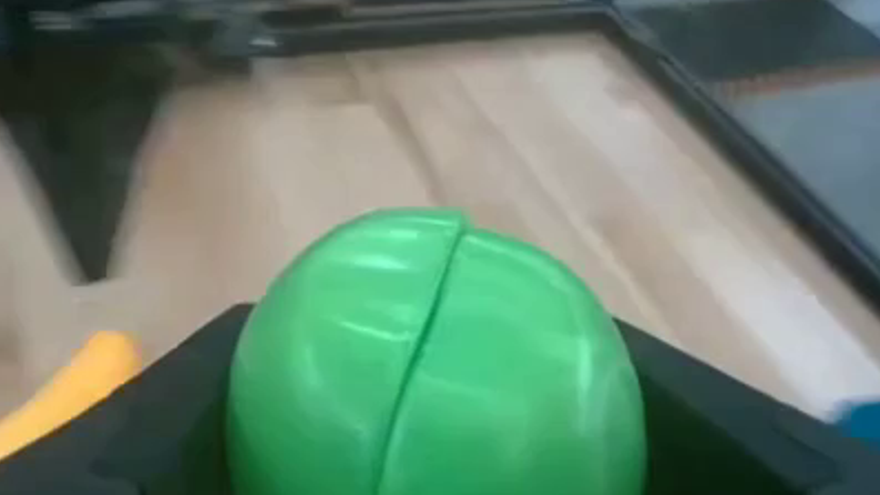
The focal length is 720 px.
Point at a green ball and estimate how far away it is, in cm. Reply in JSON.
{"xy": [435, 425], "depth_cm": 6.8}
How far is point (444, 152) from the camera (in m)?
0.481
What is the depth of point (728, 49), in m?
2.445
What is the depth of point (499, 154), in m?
0.491
